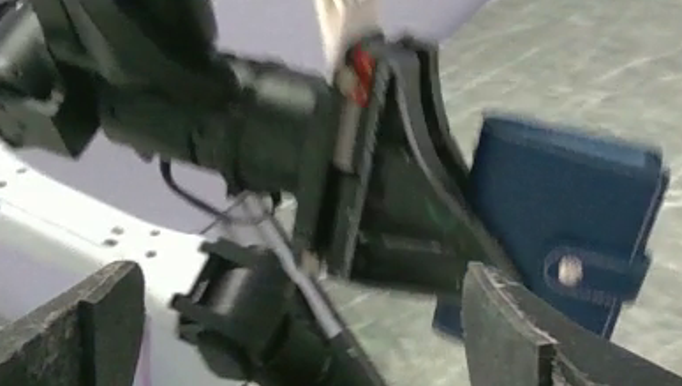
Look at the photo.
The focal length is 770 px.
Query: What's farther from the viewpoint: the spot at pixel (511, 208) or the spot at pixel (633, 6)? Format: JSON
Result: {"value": "spot at pixel (633, 6)"}
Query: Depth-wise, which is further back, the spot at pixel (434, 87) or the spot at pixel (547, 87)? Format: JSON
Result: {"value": "spot at pixel (547, 87)"}
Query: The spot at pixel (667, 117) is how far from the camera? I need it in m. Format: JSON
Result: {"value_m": 0.607}
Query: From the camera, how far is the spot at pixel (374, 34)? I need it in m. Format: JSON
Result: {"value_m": 0.301}
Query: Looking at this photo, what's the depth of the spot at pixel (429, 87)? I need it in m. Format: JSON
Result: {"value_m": 0.319}
